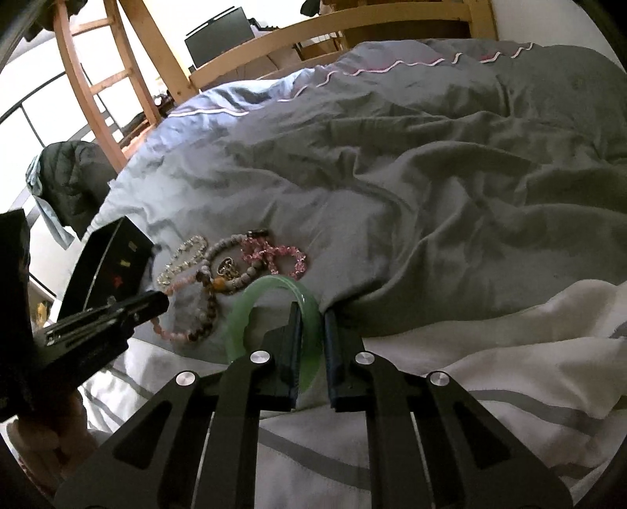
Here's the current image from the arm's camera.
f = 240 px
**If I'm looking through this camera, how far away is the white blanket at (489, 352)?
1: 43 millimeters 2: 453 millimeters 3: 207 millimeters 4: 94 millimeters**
4

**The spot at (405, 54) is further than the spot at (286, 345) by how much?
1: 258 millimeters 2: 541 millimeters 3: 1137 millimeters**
1

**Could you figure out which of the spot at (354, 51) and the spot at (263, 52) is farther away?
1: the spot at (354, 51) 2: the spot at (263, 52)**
2

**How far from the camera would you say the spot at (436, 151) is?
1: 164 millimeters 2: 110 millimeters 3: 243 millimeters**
1

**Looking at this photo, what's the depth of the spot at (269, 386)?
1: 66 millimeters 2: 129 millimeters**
1

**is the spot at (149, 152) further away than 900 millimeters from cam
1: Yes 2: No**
2

